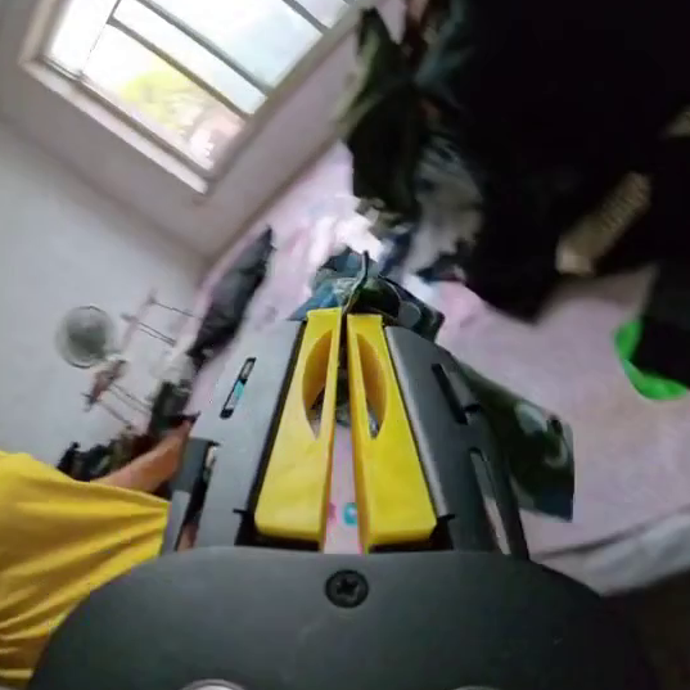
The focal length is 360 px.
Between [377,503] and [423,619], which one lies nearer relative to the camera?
[423,619]

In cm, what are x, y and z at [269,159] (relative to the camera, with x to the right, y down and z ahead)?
(-51.8, -124.5, 219.2)

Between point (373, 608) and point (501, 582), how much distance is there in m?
0.02

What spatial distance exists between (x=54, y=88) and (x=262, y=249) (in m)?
2.11

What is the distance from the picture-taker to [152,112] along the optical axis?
2061 millimetres

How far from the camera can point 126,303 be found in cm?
226.8

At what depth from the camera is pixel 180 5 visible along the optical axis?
1426 mm

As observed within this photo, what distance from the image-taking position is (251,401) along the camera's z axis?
0.08m

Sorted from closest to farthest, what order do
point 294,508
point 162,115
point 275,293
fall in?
point 294,508 → point 275,293 → point 162,115

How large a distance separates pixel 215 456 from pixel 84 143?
3111mm

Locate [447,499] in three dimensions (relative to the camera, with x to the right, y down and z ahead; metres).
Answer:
(0.020, 0.030, 0.066)

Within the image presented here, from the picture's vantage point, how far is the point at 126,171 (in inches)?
88.02

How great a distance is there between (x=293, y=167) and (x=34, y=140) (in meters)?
2.17

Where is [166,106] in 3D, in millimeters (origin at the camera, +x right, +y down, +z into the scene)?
(-1308, -1700, 2038)

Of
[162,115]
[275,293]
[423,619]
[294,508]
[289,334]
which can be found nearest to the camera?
[423,619]

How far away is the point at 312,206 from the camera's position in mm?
1623

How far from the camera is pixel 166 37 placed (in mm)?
1605

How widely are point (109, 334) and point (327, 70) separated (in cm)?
178.1

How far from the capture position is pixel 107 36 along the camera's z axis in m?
1.52

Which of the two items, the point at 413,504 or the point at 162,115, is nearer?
the point at 413,504

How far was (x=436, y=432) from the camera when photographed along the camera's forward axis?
7.8 cm

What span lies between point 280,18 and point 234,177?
45.16 inches
